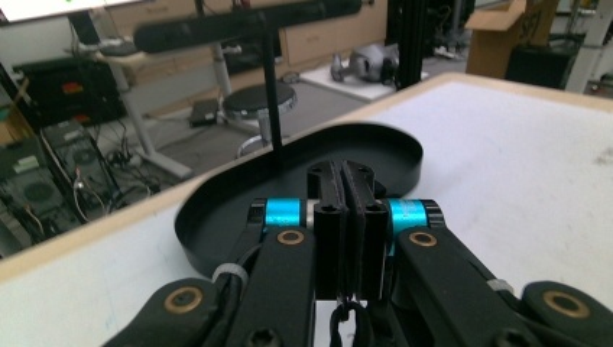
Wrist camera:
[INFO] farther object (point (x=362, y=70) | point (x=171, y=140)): Point (x=362, y=70).
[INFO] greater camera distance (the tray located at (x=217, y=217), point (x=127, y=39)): Point (x=127, y=39).
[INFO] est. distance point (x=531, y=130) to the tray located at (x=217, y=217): 0.44 m.
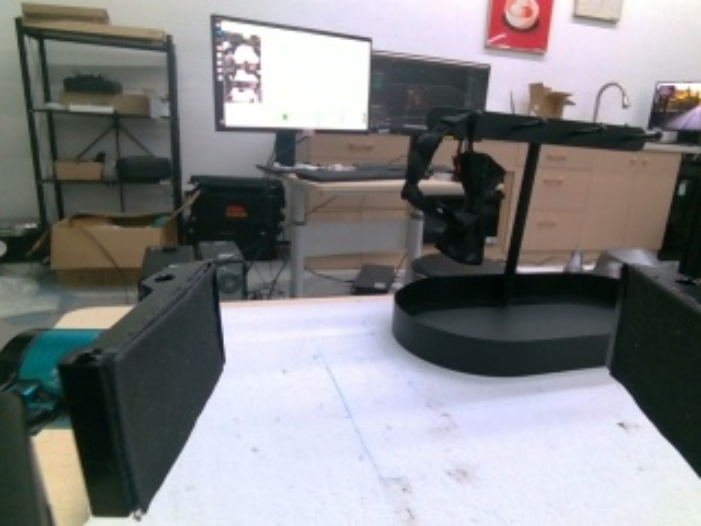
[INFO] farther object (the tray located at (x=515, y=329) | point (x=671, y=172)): Point (x=671, y=172).
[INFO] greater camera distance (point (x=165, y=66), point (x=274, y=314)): Point (x=165, y=66).
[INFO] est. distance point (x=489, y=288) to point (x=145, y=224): 2.38 m.
